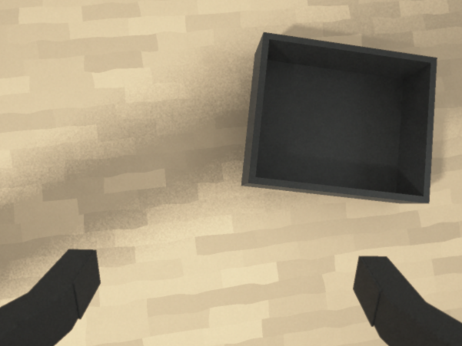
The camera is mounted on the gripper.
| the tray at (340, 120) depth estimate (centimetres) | 31.7 |
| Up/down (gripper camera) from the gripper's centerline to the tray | up |
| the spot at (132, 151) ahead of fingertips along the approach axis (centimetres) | 17.9 |
